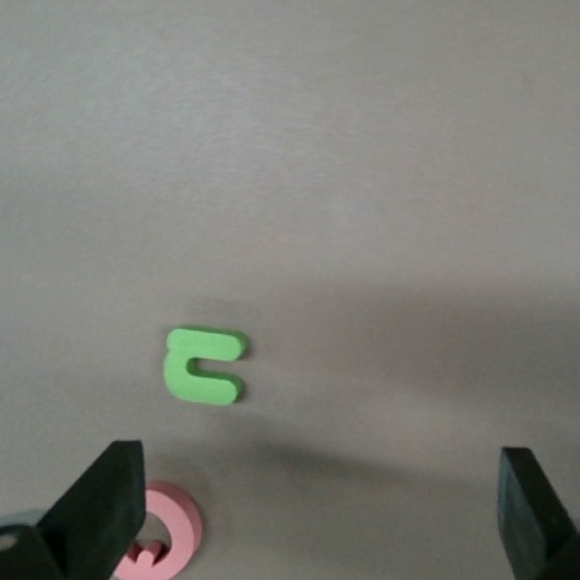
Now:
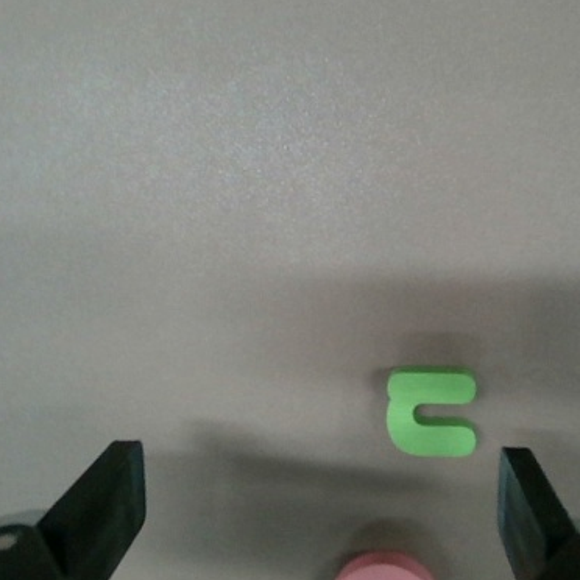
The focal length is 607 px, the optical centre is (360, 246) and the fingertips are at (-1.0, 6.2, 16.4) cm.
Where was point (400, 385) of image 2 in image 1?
[178, 339]
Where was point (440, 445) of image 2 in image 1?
[206, 393]
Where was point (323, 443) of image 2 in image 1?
[110, 382]
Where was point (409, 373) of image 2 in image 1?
[187, 330]
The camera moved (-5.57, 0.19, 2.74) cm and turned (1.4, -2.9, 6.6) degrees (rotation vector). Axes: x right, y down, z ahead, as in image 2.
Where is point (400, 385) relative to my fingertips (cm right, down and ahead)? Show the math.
Match in image 1: (178, 339)
Lens distortion: small
Without the rotation = (178, 339) rotated by (-1.4, 2.9, -6.6) degrees = (223, 371)
Parallax in x = 223 - 400 = -177 px
Pixels from centre = 223 - 360 = -137 px
Depth = (focal length * move right - pixels from centre * move ahead) / parallax = (607 * (-5.57) - (-137) * 2.74) / (-177) = (-3380.99 - (-375.38)) / (-177) = -3005.61 / (-177) = 17.0 cm
Right of the camera = (x - centre x) * depth / focal length = (400 - 360) * 17.0 / 607 = 1.1 cm
Down from the camera = (y - centre y) * depth / focal length = (385 - 246) * 17.0 / 607 = 3.9 cm
From the fingertips = (right, down, depth) - fingertips = (1.1, 3.9, 17.0) - (-1.0, 6.2, 16.4) = (2.1, -2.3, 0.6) cm
Between the fingers? no
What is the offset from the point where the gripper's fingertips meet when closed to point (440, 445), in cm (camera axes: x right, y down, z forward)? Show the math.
Match in image 1: (206, 393)
Lens distortion: small
Without the rotation = (206, 393) rotated by (-1.4, 2.9, -6.6) degrees = (256, 422)
Parallax in x = 256 - 440 = -184 px
Pixels from centre = 256 - 360 = -104 px
Depth = (focal length * move right - pixels from centre * move ahead) / parallax = (607 * (-5.57) - (-104) * 2.74) / (-184) = (-3380.99 - (-284.96)) / (-184) = -3096.03 / (-184) = 16.8 cm
Right of the camera = (x - centre x) * depth / focal length = (440 - 360) * 16.8 / 607 = 2.2 cm
Down from the camera = (y - centre y) * depth / focal length = (445 - 246) * 16.8 / 607 = 5.5 cm
From the fingertips = (right, down, depth) - fingertips = (2.2, 5.5, 16.8) - (-1.0, 6.2, 16.4) = (3.2, -0.7, 0.4) cm
Between the fingers? maybe
